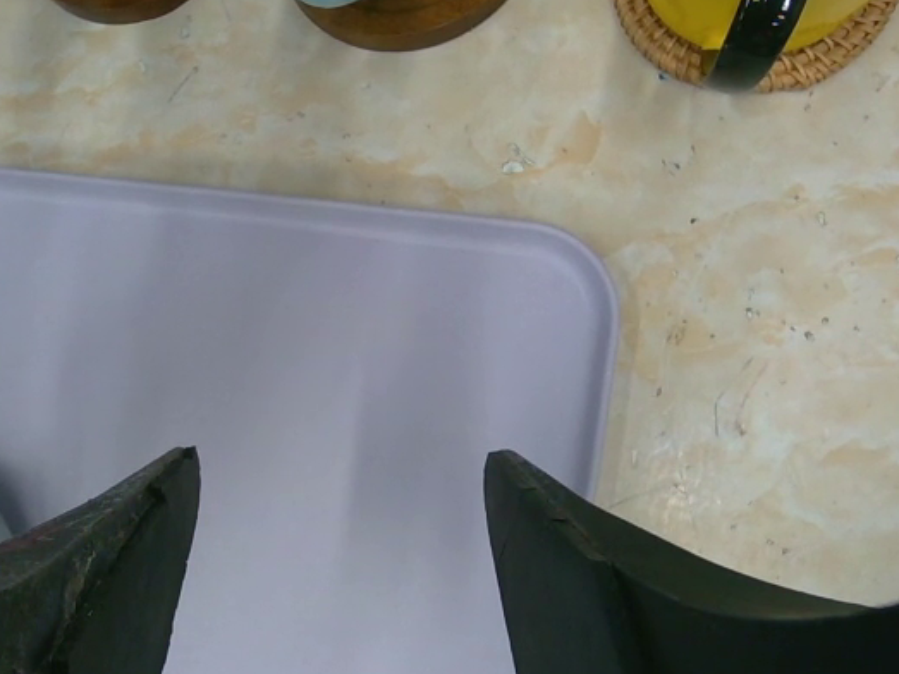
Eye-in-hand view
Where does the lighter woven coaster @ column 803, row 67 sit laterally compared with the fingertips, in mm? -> 161 mm right
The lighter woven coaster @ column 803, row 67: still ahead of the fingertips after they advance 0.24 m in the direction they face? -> no
